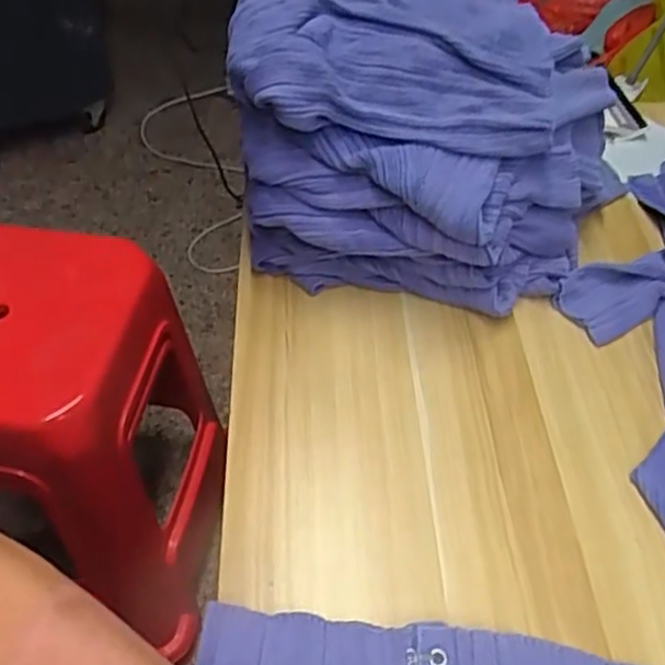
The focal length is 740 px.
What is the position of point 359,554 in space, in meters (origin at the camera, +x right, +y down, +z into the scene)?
(0.018, 0.143, 0.470)

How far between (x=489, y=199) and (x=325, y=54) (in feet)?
0.51

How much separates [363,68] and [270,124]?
77 mm

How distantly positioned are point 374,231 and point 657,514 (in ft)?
0.91

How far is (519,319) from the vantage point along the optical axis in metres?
0.59

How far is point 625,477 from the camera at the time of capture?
0.50m

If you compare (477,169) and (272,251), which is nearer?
(477,169)

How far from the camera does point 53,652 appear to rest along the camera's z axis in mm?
330

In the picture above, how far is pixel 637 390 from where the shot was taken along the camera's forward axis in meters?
0.56

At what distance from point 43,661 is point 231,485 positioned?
19.0 centimetres

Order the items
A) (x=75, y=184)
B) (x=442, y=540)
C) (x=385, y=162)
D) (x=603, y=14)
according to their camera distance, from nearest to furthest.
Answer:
(x=442, y=540) → (x=385, y=162) → (x=603, y=14) → (x=75, y=184)

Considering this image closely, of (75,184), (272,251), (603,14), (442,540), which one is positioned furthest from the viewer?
(75,184)

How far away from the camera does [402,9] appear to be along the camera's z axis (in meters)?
0.55

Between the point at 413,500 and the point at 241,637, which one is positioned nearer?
the point at 241,637

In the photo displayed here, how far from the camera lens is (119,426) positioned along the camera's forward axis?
0.80 metres

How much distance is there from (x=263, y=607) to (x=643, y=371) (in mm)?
337

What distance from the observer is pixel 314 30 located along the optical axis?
1.702ft

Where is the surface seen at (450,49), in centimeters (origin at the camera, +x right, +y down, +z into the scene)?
(8.5, -20.4, 54.1)

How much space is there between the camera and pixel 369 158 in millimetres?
541

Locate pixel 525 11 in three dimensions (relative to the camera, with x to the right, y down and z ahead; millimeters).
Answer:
(153, -255, 596)

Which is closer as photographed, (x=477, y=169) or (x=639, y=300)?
(x=477, y=169)

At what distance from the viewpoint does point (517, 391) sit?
0.55 m

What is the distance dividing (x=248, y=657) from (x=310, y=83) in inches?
14.51
